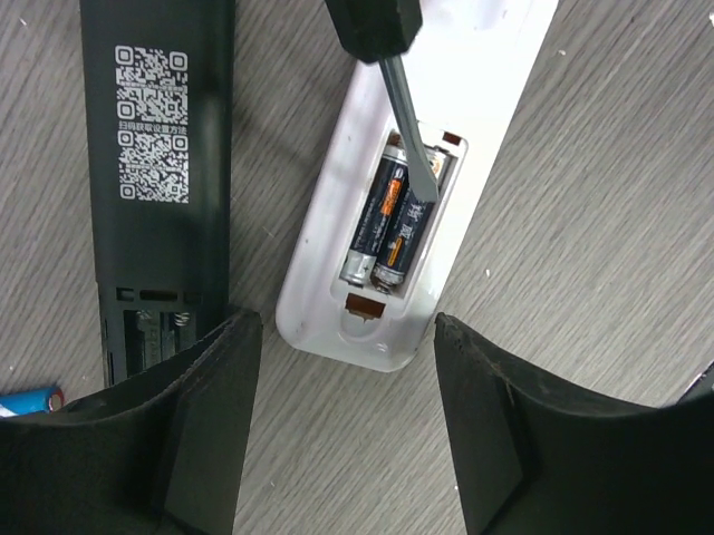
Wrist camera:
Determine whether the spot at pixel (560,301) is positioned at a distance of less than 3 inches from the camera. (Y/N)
N.
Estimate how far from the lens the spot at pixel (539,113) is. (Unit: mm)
146 millimeters.
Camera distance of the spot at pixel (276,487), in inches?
6.7 inches.
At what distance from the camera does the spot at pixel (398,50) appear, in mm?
66 millimeters.
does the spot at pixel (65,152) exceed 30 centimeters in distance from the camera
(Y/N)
N.
